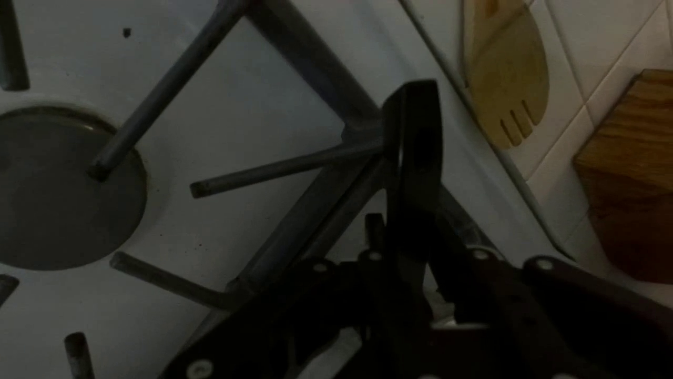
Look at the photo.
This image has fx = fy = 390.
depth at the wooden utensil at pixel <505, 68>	0.248 meters
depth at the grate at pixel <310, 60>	0.192 meters
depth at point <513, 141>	0.276 meters
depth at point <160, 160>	0.199 meters
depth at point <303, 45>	0.185 meters
